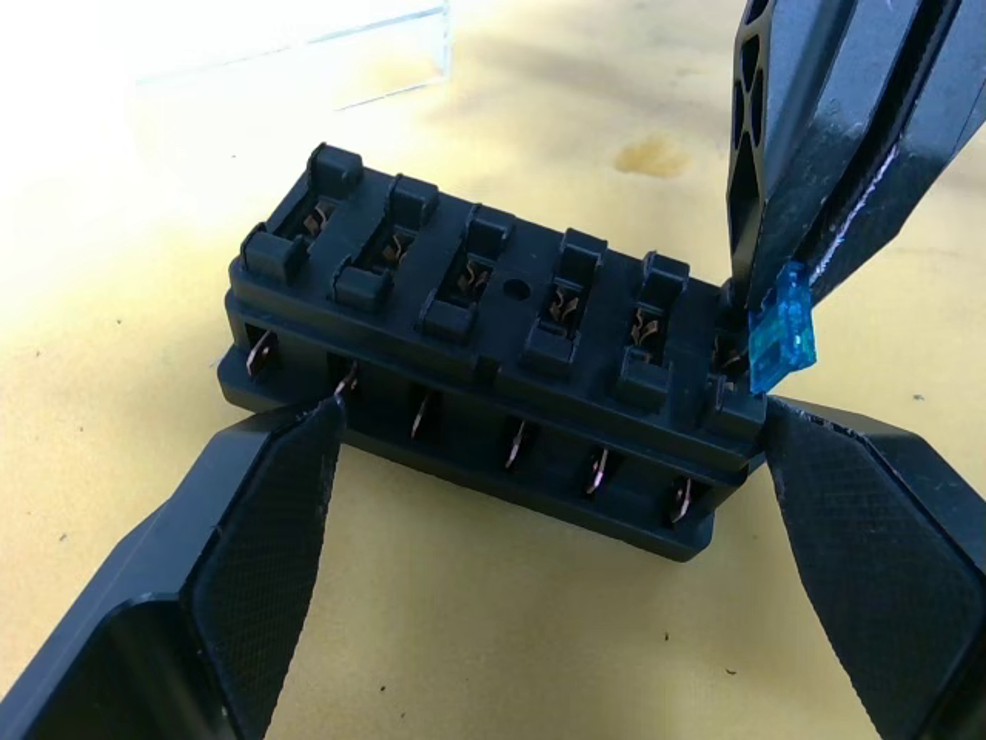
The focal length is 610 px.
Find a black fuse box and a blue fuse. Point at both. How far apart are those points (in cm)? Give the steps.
Black fuse box: pixel (535, 366), depth ≈ 10.1 cm
Blue fuse: pixel (781, 335), depth ≈ 8.7 cm
Difference across the image ≈ 3.5 cm
Depth difference = 10.1 - 8.7 = 1.4 cm
Distance = √(difference across the image² + depth difference²) = √(3.5² + 1.4²) = 3.8 cm
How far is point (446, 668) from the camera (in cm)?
10.1
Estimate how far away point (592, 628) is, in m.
0.108
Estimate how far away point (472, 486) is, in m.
0.118
